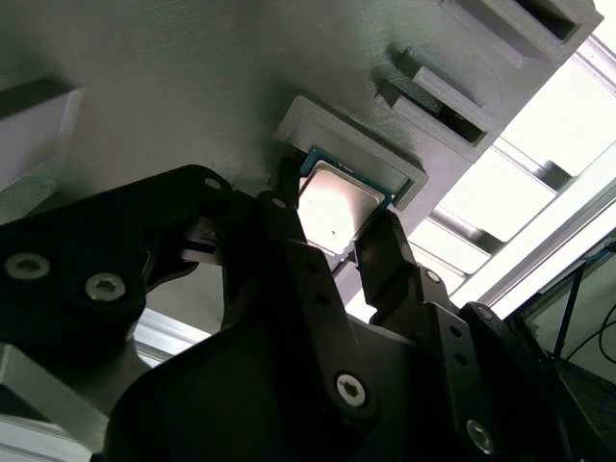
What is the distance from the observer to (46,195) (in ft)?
0.530

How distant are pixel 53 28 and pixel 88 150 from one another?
4.3cm

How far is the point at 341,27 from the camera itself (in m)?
0.127

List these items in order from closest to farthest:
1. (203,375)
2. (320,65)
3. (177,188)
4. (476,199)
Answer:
(203,375) → (177,188) → (320,65) → (476,199)

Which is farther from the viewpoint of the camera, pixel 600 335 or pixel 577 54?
pixel 600 335

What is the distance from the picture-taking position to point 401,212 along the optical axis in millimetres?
163

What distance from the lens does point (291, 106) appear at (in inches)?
5.07

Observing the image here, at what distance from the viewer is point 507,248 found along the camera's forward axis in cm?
18.3

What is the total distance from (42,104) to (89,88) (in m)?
0.019

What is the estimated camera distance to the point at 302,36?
12.8cm

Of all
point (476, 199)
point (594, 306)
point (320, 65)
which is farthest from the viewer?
point (594, 306)

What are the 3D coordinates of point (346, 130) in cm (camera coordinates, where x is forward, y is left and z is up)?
(13.3, -1.4, 3.4)

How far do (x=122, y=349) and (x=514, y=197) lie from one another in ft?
0.538

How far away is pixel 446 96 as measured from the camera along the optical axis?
0.116 meters

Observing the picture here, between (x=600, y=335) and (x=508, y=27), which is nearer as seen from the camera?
(x=508, y=27)

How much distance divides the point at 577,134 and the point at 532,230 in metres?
0.046

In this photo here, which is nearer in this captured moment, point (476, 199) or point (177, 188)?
point (177, 188)

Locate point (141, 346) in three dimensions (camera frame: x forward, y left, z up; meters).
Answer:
(0.224, 0.098, -0.069)

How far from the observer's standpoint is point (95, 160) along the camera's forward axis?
15.3 cm

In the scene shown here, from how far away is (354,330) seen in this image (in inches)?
3.34

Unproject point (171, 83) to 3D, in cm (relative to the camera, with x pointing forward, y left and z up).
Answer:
(13.6, 4.9, 5.2)

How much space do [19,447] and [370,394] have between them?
33.4cm

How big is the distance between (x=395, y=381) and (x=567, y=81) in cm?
13.4
